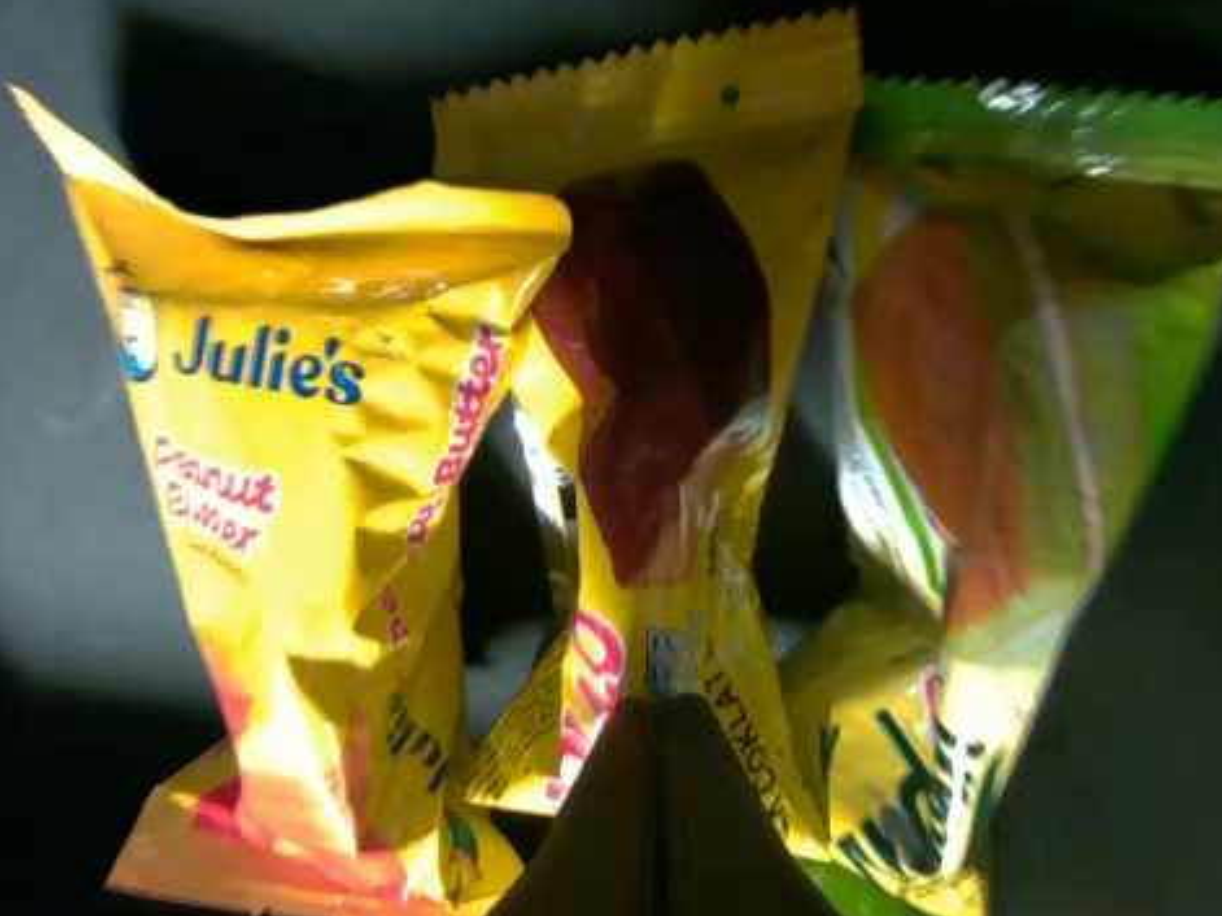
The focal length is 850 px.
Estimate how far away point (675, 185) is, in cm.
9.9
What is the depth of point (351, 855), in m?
0.118
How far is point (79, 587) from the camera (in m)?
0.141
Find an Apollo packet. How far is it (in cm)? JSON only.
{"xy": [1062, 211], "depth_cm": 9.6}
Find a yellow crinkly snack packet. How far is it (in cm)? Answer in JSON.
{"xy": [320, 325], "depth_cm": 9.6}
